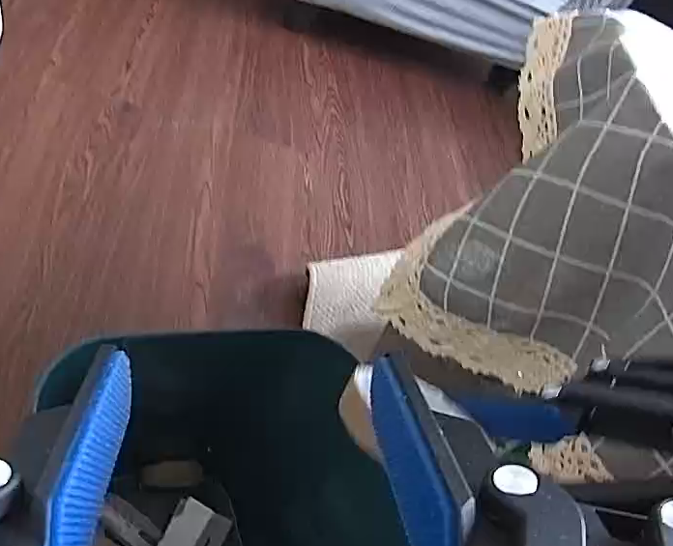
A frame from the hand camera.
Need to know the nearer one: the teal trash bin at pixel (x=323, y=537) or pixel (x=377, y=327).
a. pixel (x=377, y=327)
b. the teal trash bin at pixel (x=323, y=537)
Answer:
b. the teal trash bin at pixel (x=323, y=537)
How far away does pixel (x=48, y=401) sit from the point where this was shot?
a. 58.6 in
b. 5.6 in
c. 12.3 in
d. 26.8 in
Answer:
c. 12.3 in
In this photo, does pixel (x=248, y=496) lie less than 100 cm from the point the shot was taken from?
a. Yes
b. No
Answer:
a. Yes
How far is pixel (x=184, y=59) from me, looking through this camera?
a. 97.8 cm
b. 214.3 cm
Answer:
a. 97.8 cm
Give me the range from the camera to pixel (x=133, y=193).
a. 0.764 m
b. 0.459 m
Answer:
a. 0.764 m
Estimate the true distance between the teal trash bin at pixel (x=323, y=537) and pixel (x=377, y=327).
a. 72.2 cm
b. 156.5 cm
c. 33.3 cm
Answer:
c. 33.3 cm
